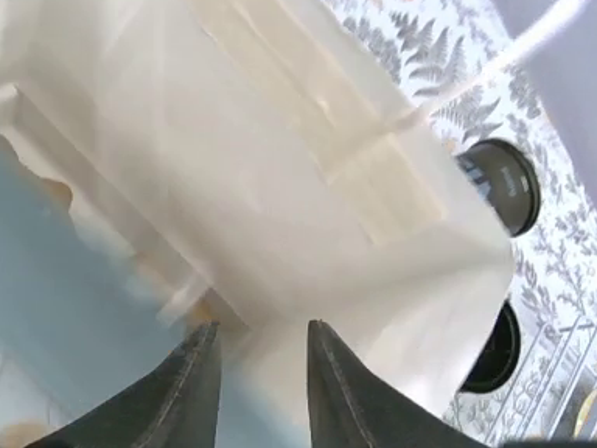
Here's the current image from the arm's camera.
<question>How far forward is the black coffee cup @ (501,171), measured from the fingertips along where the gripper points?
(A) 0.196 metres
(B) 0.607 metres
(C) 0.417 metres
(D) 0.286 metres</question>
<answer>D</answer>
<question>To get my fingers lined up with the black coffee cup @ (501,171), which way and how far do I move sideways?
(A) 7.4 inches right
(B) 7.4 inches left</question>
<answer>A</answer>
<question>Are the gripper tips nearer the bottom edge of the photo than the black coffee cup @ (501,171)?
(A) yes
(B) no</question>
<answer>A</answer>
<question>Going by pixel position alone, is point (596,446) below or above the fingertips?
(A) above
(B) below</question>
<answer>B</answer>
